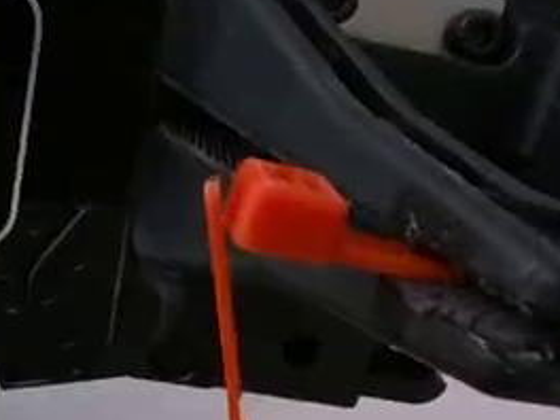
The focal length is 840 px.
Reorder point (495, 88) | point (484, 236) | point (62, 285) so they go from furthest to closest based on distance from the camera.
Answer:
1. point (62, 285)
2. point (495, 88)
3. point (484, 236)

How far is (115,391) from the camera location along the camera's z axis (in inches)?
33.31

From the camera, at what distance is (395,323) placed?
71 millimetres

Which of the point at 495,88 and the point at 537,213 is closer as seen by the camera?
the point at 537,213

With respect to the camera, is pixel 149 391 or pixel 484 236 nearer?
pixel 484 236

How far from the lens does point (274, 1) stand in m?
0.10

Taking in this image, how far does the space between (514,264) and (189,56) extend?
0.07 m

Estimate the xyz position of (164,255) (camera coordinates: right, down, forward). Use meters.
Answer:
(-0.017, 0.007, 0.120)

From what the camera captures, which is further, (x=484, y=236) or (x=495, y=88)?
(x=495, y=88)

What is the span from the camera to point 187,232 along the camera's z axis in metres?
0.11

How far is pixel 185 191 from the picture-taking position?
11.5cm

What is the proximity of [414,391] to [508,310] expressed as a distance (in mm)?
100

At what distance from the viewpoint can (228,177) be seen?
0.10 metres

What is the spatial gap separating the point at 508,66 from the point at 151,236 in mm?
56

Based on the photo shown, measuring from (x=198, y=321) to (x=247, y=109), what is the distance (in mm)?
48

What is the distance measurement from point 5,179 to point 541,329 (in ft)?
0.30

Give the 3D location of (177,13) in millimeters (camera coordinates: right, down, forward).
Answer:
(-15, -28, 121)

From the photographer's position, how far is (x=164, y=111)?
12.5 cm

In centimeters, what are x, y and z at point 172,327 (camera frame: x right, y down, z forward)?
(-1.8, 1.9, 13.5)

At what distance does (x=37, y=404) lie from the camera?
0.84 meters

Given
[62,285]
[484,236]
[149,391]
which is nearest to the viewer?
[484,236]

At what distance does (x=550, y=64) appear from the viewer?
0.379 ft

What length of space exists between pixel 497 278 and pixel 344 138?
2.4cm
